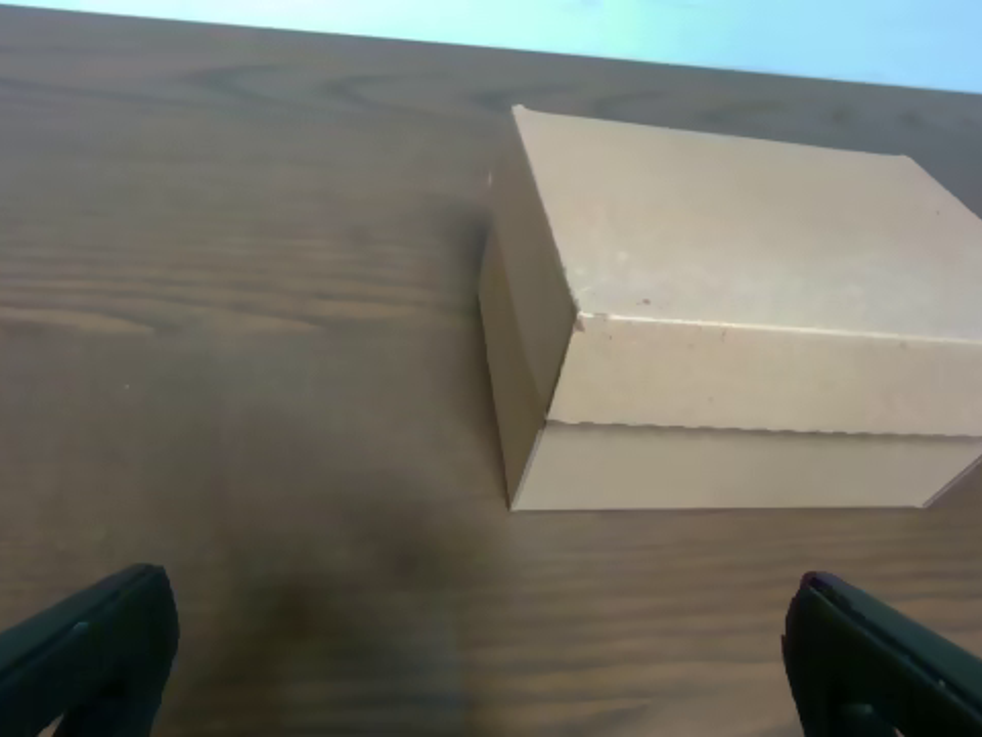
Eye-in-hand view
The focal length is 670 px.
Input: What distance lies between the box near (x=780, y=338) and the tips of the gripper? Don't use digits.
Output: fourteen centimetres
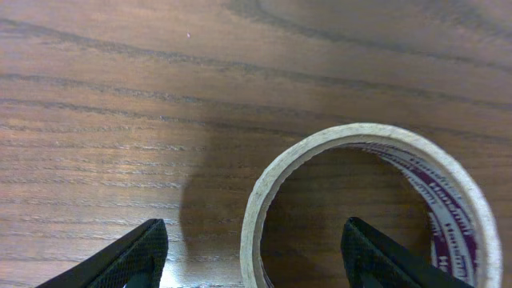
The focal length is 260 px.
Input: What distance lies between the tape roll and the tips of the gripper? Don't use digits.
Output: eight centimetres
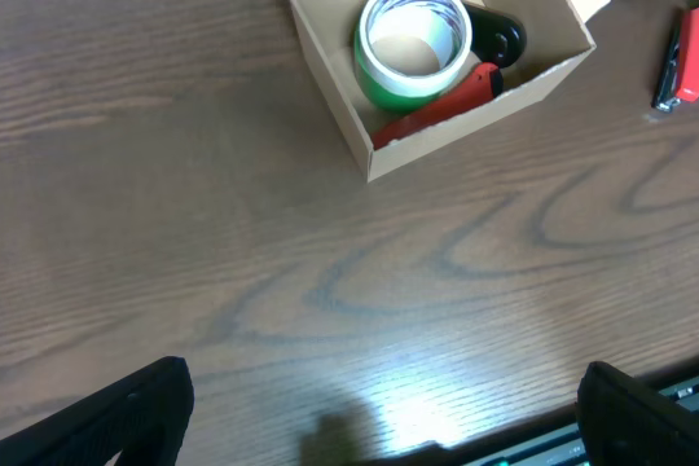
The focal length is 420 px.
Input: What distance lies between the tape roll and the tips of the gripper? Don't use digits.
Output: thirty-five centimetres
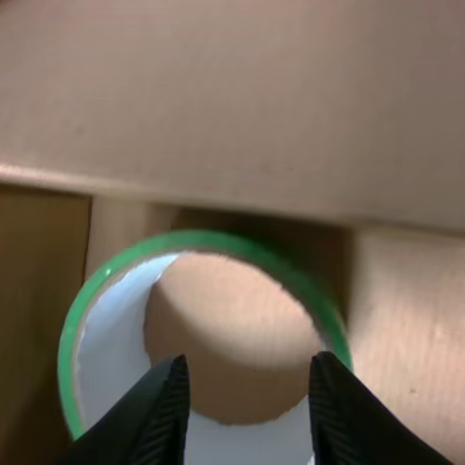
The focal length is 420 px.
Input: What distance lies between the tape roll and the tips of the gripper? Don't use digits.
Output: seven centimetres
